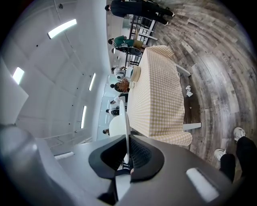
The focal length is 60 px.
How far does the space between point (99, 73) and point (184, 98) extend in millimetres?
5664

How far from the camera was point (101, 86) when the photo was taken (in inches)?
173.33

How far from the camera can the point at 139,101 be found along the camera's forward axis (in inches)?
22.17

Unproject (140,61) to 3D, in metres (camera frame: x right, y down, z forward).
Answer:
(0.149, -0.504, 0.659)

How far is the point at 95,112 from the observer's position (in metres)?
3.80

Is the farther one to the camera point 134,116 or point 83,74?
point 83,74

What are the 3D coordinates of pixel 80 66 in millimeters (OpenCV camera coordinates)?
(-2895, -2216, 2833)

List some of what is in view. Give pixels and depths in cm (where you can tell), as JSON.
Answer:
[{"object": "plate", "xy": [125, 124]}, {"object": "table", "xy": [160, 92], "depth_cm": 38.2}]

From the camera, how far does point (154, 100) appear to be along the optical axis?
36.2cm

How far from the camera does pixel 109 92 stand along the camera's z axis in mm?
4353

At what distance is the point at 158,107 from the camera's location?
0.35m

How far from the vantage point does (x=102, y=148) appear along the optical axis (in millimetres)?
59

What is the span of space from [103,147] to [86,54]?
492.9 centimetres

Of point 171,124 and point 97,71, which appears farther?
point 97,71

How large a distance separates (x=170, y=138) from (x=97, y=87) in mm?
5055

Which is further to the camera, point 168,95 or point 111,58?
point 111,58

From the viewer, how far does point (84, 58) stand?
9.255ft

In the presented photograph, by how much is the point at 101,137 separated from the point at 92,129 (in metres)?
0.82
